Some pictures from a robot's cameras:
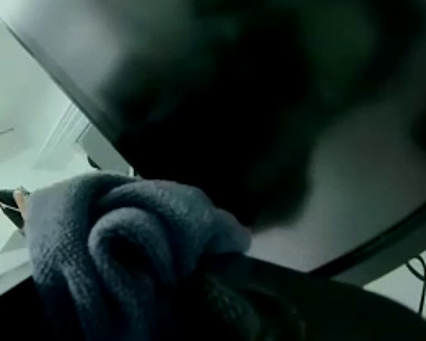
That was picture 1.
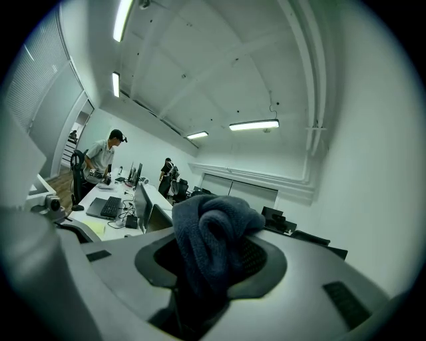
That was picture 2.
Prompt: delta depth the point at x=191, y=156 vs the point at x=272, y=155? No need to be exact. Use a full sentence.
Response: From the camera, the point at x=191, y=156 is more distant than the point at x=272, y=155 by 2.6 m.

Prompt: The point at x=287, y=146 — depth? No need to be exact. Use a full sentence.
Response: The point at x=287, y=146 sits 2.5 m from the camera.

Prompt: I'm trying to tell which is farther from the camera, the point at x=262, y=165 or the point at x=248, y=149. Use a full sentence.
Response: Looking at the point at x=262, y=165 and the point at x=248, y=149, the one further back is the point at x=248, y=149.

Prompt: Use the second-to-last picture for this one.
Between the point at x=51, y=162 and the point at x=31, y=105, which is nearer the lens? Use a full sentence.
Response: In the comparison between the point at x=31, y=105 and the point at x=51, y=162, the closer to the camera is the point at x=31, y=105.

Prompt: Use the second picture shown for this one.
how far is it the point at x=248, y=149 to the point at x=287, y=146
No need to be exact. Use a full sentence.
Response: The point at x=248, y=149 and the point at x=287, y=146 sit about 1.3 m from each other.

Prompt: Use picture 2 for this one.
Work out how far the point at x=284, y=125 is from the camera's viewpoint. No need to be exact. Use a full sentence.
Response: The depth of the point at x=284, y=125 is 2.1 m.

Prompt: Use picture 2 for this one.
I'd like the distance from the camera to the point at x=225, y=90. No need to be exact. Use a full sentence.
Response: The z-distance from the camera to the point at x=225, y=90 is 2.0 m.

